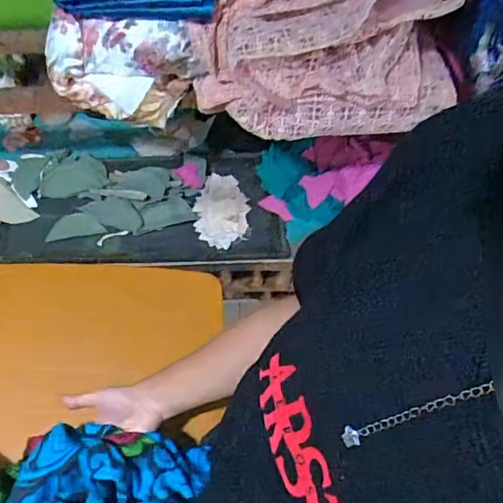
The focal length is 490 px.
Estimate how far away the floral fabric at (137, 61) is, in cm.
67.2
